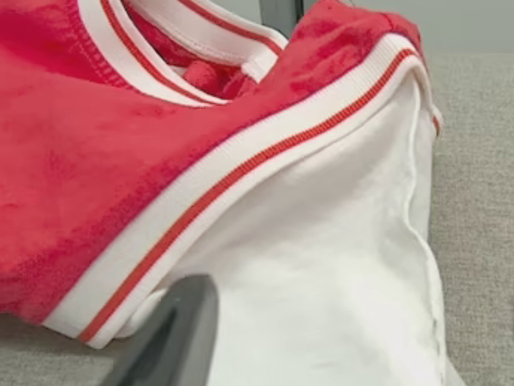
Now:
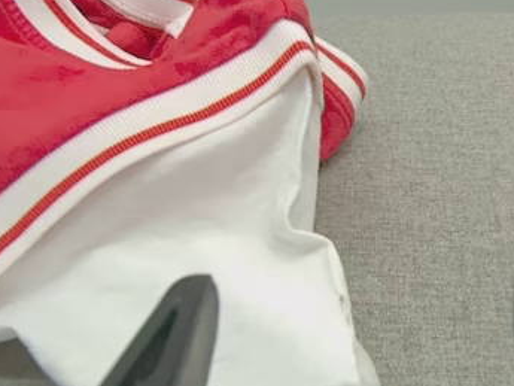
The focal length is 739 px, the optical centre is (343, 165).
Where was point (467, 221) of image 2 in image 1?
out of view
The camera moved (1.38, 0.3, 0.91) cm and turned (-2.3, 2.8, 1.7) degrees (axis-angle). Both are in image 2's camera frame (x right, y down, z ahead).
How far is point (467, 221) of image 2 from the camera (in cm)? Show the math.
In image 1: out of view, so can't triangulate
Depth by eye: about 24.0 cm
